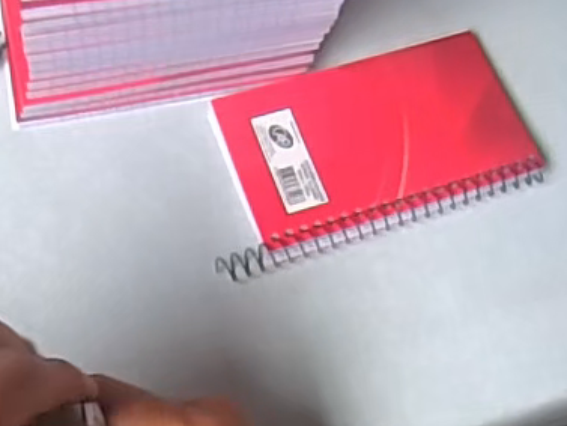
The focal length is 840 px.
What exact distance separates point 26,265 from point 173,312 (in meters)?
0.066

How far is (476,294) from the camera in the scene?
14.08 inches

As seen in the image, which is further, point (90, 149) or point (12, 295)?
point (90, 149)

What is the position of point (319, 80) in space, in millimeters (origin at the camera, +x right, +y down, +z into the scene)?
(16, -60, 390)

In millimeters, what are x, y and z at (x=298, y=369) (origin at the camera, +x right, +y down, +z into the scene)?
(6, 63, 336)

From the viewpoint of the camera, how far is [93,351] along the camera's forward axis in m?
0.332

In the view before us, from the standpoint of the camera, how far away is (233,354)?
13.22 inches

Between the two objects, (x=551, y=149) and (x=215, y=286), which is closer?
(x=215, y=286)

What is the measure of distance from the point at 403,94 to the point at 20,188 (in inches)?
6.97

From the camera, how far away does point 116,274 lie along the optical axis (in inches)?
13.75

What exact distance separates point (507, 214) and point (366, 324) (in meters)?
0.083

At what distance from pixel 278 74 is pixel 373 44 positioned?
0.049 m

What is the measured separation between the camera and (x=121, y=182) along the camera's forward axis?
37.1 centimetres

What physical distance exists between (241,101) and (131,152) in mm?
55

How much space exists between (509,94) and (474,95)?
1.9 cm

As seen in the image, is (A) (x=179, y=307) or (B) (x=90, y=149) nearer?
(A) (x=179, y=307)

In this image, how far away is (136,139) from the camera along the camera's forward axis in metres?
0.381

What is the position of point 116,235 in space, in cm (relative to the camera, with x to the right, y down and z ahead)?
(-7.1, 1.0, 35.8)

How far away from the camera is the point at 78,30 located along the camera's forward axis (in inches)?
13.22

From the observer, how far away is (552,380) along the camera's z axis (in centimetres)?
34.2

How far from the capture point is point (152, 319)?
1.118 ft
